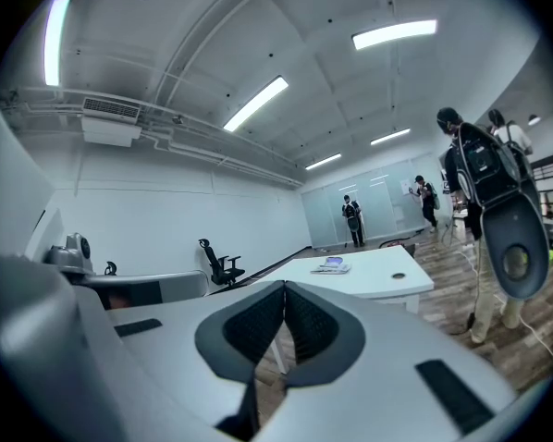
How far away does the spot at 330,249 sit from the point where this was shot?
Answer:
4.37 metres.
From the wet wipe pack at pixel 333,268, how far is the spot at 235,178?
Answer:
3.32 metres.
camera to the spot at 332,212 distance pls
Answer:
4.81 metres.
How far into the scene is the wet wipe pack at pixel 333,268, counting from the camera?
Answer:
0.69 metres.
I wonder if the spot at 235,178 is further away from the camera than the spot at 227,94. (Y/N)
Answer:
Y.
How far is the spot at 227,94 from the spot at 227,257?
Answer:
3.11 metres.
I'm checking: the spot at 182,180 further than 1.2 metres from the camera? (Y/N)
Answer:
Y.
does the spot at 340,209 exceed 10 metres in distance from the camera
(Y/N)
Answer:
N.
